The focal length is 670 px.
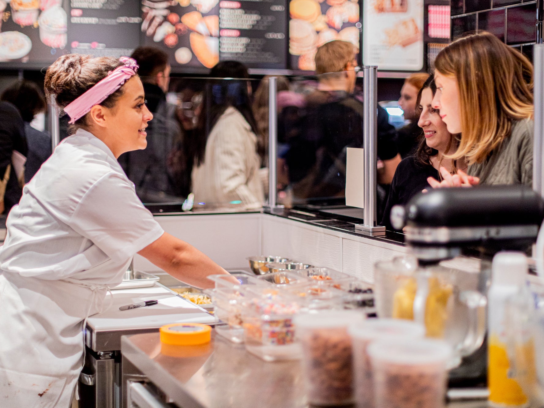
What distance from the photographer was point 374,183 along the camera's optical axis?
2.30m

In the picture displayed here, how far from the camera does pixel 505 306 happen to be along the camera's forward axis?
1.05 m

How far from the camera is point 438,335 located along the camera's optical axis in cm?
117

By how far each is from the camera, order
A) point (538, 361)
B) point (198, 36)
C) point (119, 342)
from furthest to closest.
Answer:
1. point (198, 36)
2. point (119, 342)
3. point (538, 361)

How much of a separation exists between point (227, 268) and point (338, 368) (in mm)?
2025

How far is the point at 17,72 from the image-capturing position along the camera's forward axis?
14.7 feet

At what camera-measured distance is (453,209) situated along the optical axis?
3.81ft

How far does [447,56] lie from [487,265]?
82cm

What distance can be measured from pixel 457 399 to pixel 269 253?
6.40 feet

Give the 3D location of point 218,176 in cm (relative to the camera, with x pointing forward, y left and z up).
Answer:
(323, 26, 13)

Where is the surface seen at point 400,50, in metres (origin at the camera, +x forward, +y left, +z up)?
(5.00, -0.96, 1.14)

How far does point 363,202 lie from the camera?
2.35 meters

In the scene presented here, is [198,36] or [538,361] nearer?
[538,361]

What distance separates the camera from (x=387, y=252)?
6.90ft

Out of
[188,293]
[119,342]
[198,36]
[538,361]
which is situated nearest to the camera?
[538,361]

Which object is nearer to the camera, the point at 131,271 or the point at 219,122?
the point at 131,271

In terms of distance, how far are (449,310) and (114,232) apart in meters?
1.08

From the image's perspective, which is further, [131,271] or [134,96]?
[131,271]

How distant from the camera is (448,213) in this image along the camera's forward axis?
1.15 meters

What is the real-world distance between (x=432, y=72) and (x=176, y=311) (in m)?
1.39

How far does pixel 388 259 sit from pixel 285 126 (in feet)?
4.72

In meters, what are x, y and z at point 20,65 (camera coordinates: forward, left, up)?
(4.28, 1.61, 0.89)

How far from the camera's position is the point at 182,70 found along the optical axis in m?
4.62
